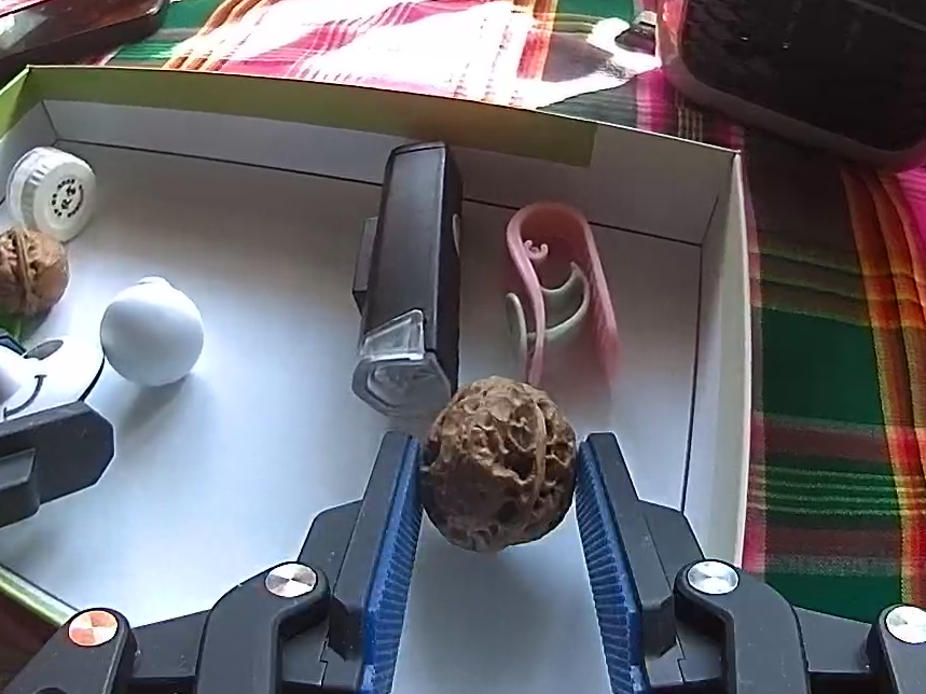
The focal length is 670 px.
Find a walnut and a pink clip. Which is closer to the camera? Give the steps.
Walnut: at (499, 450), depth ~ 10.9 cm
Pink clip: at (553, 251), depth ~ 16.3 cm
Compare the depths: 10.9 < 16.3
Closer to the camera: walnut
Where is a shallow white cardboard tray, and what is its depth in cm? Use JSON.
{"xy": [230, 189], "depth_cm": 19.6}
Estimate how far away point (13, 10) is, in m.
0.29
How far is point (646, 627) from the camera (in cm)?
7.2
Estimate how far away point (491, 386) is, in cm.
12.1
